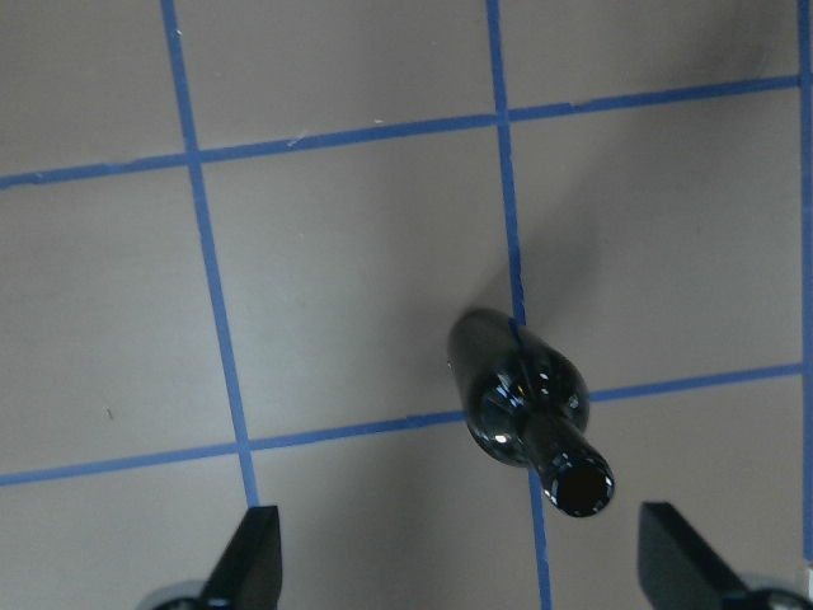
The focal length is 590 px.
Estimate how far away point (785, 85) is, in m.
0.453
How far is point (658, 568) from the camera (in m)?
0.135
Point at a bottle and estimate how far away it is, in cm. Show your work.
Position in the image: (526, 400)
Endpoints: (496, 458), (571, 363)
Size in the image = sqrt((571 - 496)^2 + (458 - 363)^2) = 121 px
Real size ≈ 6.8 cm
Depth = focal length * real size / size in the image = 590 * 6.8 / 121 = 33.2 cm
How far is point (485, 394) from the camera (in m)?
0.322
